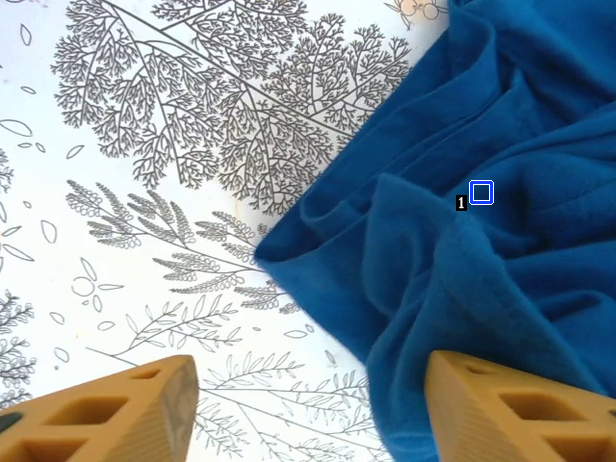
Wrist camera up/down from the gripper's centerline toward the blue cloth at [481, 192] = up
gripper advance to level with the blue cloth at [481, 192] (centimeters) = 4.4
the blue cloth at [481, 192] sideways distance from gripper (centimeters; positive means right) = +5.4
